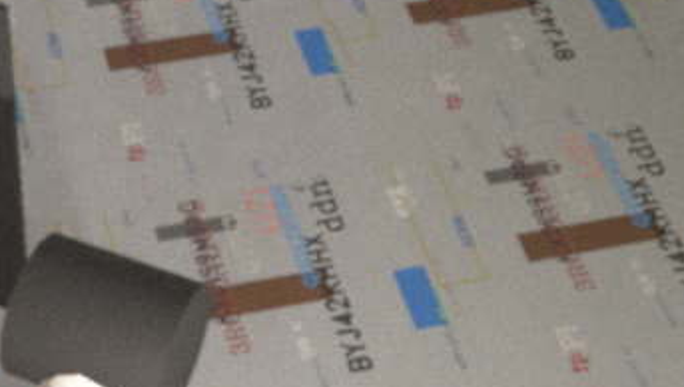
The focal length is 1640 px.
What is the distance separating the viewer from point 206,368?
151.6 cm

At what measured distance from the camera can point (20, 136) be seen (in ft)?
5.524

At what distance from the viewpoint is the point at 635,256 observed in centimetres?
165.9

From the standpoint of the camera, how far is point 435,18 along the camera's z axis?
186.2cm
